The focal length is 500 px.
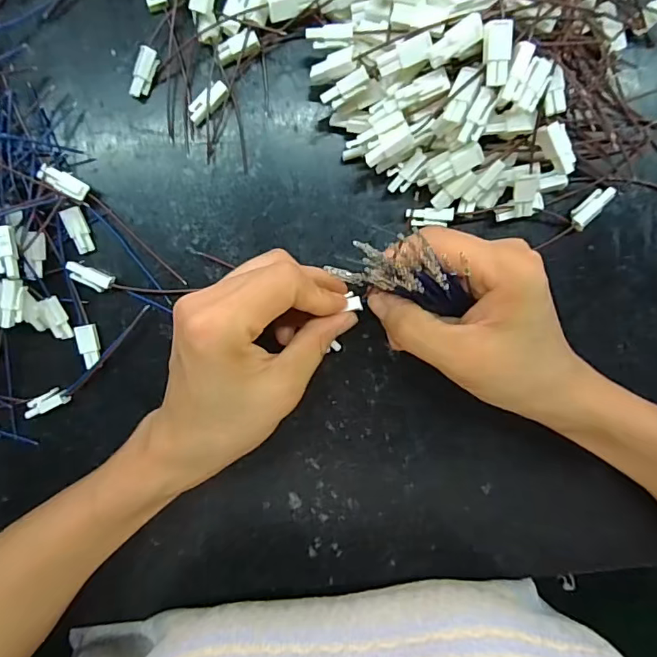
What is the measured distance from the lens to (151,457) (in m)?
0.230

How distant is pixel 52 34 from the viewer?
0.854 ft

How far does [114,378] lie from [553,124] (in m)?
0.264

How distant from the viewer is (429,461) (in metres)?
0.306

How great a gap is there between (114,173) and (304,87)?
0.381 feet

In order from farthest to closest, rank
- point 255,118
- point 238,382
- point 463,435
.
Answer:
point 463,435
point 255,118
point 238,382

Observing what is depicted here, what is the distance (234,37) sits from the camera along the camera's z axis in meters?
0.259

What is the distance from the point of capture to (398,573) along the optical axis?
0.312 metres

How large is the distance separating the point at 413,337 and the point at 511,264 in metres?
0.053

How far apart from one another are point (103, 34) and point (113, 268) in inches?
4.96

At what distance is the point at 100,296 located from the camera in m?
0.275

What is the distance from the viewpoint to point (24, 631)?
0.257 metres

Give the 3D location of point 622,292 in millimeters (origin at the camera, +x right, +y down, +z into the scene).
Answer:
(169, -21, 304)

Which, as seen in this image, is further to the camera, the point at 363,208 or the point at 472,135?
the point at 363,208

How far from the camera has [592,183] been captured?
29.1 cm

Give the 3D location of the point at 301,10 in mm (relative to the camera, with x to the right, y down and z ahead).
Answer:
(-15, -162, 255)

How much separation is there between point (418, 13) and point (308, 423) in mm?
216

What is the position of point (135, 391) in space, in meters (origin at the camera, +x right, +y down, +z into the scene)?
(-0.116, 0.037, 0.290)

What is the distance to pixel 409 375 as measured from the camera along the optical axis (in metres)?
0.296

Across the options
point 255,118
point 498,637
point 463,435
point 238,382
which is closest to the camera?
point 238,382

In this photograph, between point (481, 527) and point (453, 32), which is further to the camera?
point (481, 527)

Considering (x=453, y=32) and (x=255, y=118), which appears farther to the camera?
(x=255, y=118)

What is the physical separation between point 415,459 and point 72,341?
212 mm
